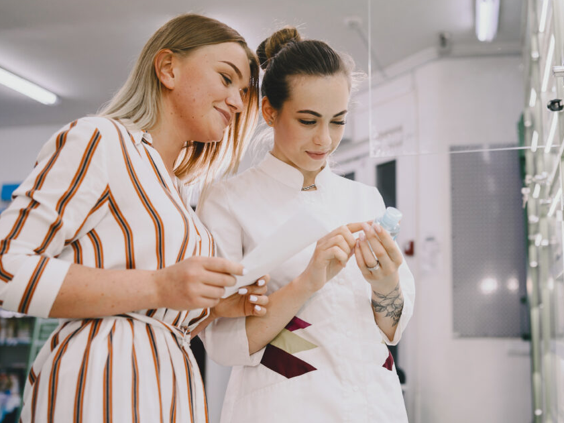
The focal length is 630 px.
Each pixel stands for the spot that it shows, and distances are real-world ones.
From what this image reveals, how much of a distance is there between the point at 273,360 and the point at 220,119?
498 mm

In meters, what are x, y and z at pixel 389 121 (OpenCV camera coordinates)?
(0.40, -0.34, 2.33)

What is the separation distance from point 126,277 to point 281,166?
0.54 metres

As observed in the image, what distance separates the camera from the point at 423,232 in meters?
4.57

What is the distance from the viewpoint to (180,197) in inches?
48.7

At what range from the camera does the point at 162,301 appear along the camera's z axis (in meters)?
0.98

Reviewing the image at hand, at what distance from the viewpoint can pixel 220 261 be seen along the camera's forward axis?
975 millimetres

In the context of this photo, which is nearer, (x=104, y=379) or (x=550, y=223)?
(x=104, y=379)

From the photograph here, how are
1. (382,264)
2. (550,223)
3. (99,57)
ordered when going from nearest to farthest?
1. (382,264)
2. (550,223)
3. (99,57)

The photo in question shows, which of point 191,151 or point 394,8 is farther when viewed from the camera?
point 394,8

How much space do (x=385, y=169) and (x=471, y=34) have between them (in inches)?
98.6

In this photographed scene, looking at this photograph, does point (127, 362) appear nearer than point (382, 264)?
Yes

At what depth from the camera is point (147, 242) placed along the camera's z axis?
1.05 m

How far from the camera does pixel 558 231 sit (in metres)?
2.24

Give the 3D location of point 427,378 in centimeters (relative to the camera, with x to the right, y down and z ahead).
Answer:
(104, 120, 443)

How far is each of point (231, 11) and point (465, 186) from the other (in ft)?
6.69

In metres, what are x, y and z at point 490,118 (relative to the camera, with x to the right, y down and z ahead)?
(0.80, -0.36, 2.38)

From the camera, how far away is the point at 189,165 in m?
1.49

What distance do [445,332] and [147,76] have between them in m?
3.64

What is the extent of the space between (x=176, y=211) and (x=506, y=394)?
3.80 m

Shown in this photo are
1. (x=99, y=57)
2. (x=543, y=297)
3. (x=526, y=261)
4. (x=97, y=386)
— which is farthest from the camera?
(x=99, y=57)

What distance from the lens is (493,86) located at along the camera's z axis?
231 centimetres

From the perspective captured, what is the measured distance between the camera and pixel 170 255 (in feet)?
3.52
